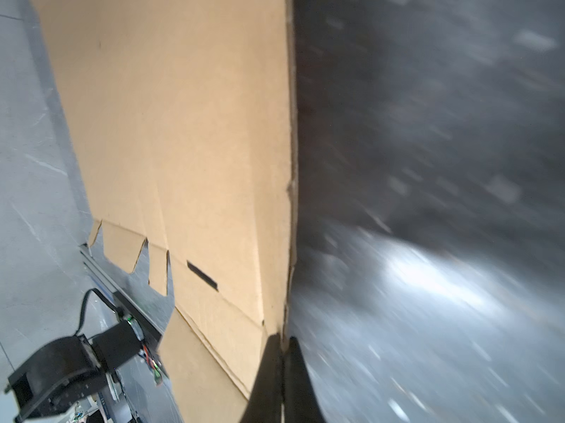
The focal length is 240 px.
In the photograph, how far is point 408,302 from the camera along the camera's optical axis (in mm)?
123

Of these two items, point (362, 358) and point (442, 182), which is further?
point (362, 358)

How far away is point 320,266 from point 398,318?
0.050 metres

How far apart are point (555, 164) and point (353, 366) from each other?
14.3cm

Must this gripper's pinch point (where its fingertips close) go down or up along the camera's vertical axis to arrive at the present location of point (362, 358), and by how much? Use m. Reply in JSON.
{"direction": "down", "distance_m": 0.037}

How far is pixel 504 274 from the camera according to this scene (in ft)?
0.313

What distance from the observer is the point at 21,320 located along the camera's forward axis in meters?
0.543

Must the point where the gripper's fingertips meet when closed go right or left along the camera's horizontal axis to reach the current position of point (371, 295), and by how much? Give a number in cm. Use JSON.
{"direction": "right", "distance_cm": 5.1}

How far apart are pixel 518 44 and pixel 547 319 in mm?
95

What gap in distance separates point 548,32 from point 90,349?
544mm

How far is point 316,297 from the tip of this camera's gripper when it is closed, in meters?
0.070

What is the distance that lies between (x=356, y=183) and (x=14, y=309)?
78.2cm

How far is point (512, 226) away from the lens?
90mm

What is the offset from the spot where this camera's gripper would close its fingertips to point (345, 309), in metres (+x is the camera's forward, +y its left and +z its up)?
(0.054, -0.040, -0.007)

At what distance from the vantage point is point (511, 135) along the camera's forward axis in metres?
0.084

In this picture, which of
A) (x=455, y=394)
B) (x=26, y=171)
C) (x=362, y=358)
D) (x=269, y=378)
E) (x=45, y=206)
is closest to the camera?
(x=269, y=378)

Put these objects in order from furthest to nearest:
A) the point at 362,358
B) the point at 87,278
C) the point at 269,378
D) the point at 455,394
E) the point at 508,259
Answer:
1. the point at 87,278
2. the point at 362,358
3. the point at 455,394
4. the point at 508,259
5. the point at 269,378

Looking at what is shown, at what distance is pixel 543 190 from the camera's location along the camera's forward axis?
8.2 centimetres

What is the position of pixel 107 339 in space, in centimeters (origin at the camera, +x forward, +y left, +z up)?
(38.7, 28.2, -19.4)

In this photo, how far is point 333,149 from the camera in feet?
0.410

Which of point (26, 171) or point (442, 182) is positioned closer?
point (442, 182)

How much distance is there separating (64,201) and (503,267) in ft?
2.474

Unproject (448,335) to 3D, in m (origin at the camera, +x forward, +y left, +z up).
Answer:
(0.115, -0.081, -0.057)

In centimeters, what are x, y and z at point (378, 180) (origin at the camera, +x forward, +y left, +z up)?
(11.6, -4.7, 1.4)

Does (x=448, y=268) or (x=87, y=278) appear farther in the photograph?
(x=87, y=278)

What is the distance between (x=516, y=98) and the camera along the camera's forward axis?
3.18 inches

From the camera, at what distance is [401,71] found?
3.87 inches
